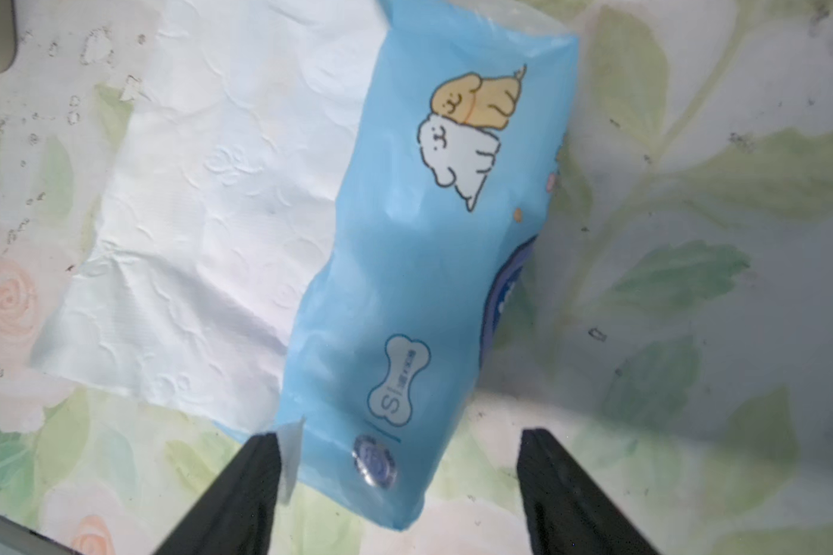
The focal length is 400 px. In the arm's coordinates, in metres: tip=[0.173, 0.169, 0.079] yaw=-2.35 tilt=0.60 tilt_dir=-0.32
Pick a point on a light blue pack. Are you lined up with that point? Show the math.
Light blue pack: at (451, 172)
Going straight down, the gripper lands at: (401, 430)
Offset right in the picture ≈ 0.012 m
Offset up in the picture ≈ 0.063 m
Picture right, in the arm's axes = (cos(yaw), sin(yaw)) = (cos(-2.35), sin(-2.35)) = (-0.703, -0.711)
Picture up, in the arm's axes = (-sin(yaw), cos(yaw)) = (0.711, -0.703)
Move = offset right * picture right + offset up * picture up = 0.012 * (-0.703, -0.711) + 0.063 * (0.711, -0.703) = (0.036, -0.053) m
New position = tip + move = (0.173, 0.169) + (0.036, -0.053) = (0.209, 0.116) m
Length of the move = sqrt(0.036^2 + (-0.053)^2) = 0.064 m
Lined up (within 0.02 m)? 0.064 >= 0.02, so no
